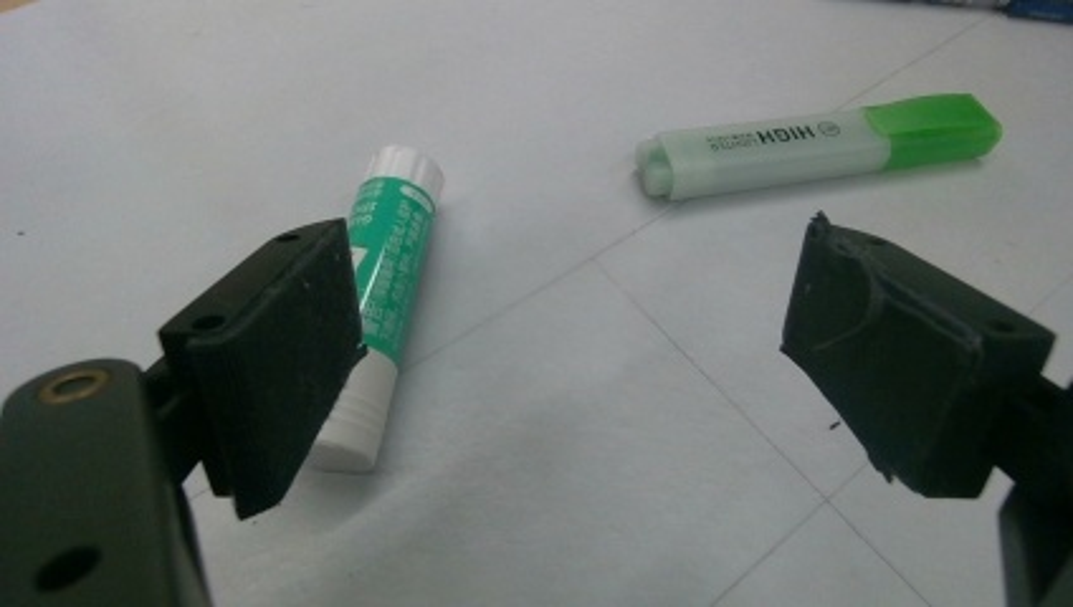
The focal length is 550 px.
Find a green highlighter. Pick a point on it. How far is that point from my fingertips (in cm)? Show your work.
Where the fingertips would meet: at (560, 279), depth ≈ 10.8 cm
Green highlighter: at (932, 130), depth ≈ 18.1 cm
Forward = object depth − fingertip depth = 18.1 − 10.8 = 7.3 cm
Right of the fingertips ≈ 12.7 cm
Down from the fingertips ≈ -5.3 cm
Straight-line distance = √(forward² + right² + down²) = √(7.3² + 12.7² + (-5.3)²) = 15.6 cm
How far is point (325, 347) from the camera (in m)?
0.09
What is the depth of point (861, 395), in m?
0.08
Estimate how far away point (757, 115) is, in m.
0.21
